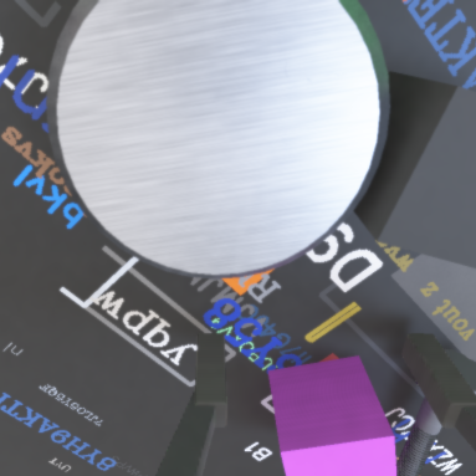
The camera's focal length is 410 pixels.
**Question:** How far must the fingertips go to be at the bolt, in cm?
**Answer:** around 6.1cm

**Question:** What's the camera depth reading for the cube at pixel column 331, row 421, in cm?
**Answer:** around 15.1cm

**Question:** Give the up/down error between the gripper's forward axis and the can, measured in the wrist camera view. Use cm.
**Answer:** up: 9.0cm

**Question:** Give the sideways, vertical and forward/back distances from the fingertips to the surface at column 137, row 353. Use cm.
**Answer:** left: 7.2cm; down: 1.3cm; forward: 0.9cm

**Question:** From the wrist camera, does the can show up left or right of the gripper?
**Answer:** left

